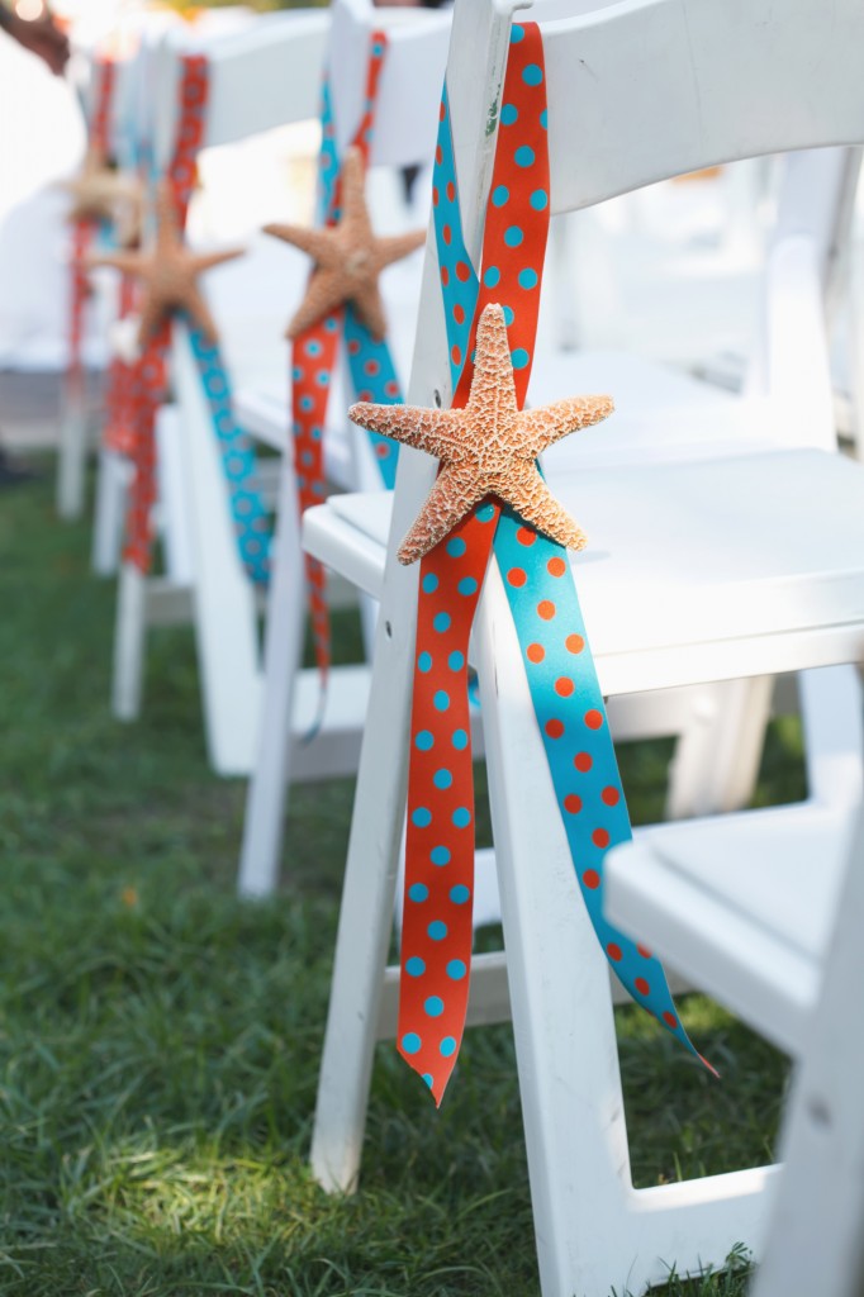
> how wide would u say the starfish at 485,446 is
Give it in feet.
0.5 ft.
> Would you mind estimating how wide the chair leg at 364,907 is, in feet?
0.1 ft.
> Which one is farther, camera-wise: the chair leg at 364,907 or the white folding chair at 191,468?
The white folding chair.
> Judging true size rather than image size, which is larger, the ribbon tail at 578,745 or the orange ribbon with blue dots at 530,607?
The orange ribbon with blue dots.
